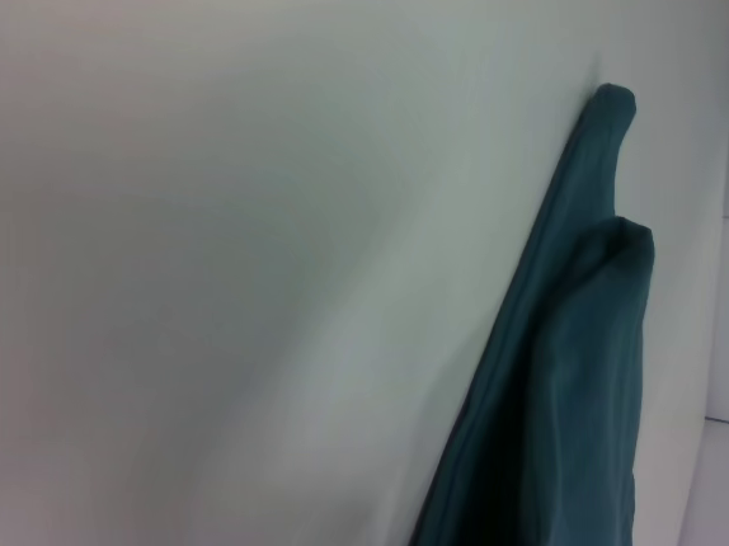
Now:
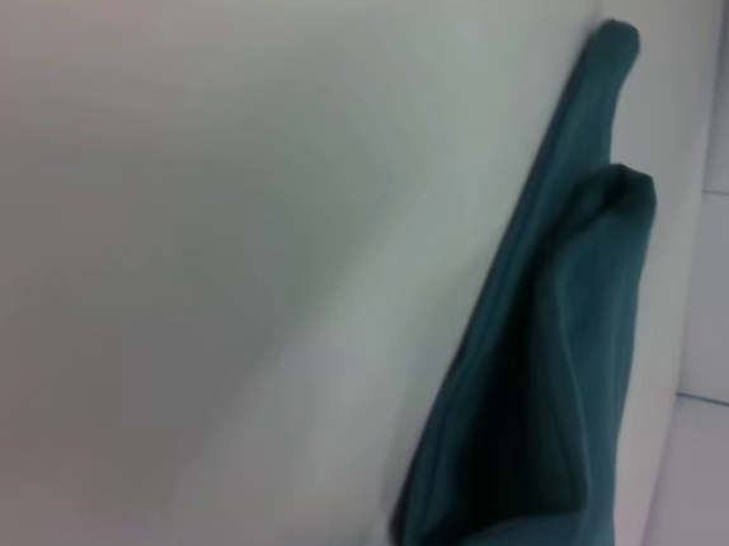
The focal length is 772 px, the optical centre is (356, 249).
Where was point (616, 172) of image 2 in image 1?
[617, 224]
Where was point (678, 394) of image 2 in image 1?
[707, 419]
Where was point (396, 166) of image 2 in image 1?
[395, 257]
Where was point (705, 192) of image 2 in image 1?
[726, 219]
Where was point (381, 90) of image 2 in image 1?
[378, 195]
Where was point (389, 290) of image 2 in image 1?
[392, 367]
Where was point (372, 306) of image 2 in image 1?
[376, 385]
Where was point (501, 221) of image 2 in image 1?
[502, 286]
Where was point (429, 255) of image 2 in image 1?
[431, 330]
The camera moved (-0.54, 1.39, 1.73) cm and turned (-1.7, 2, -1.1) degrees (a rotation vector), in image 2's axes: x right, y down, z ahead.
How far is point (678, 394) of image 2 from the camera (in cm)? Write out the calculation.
In image 1: (707, 419)
Lens distortion: small
Without the rotation = (707, 419) rotated by (1.7, -2, 1.1) degrees = (670, 399)
Shift in x = 670 − 678 = -8 px, too small to triangulate
Depth ≈ 122.2 cm
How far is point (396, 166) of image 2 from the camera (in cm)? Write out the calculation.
In image 1: (395, 257)
Lens distortion: small
Without the rotation = (395, 257) rotated by (1.7, -2, 1.1) degrees = (368, 235)
Shift in y = 235 − 166 = 69 px
Pixels from centre = 235 − 249 = -14 px
Depth = (focal length × move down − pixels from centre × move ahead) ÷ shift = (772 × 1.39 − (-14) × 1.73) ÷ 69 = (1073.08 − (-24.22)) ÷ 69 = 1097.3 ÷ 69 = 15.9 cm
